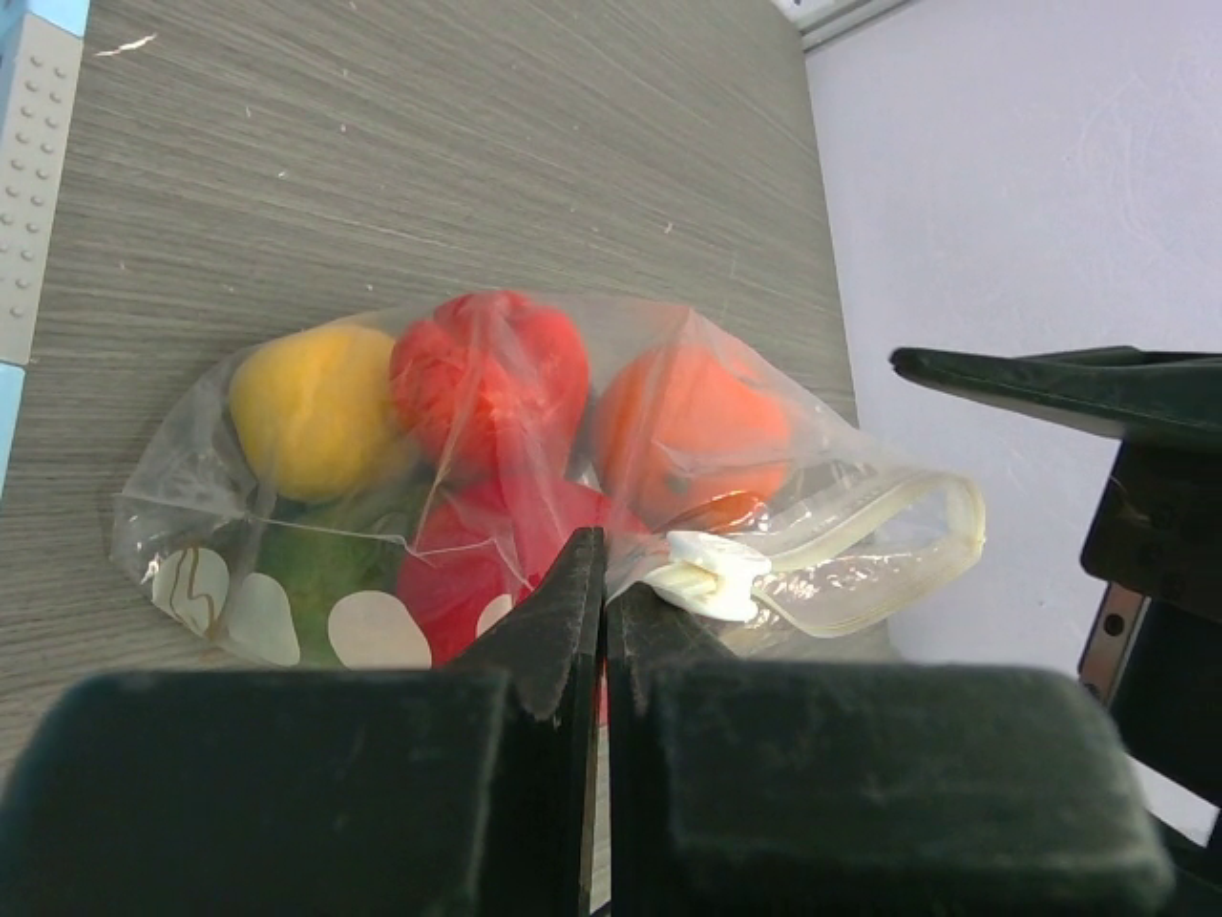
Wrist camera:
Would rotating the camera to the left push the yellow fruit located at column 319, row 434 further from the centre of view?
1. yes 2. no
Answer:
2
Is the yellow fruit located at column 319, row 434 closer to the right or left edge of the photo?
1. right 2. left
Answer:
2
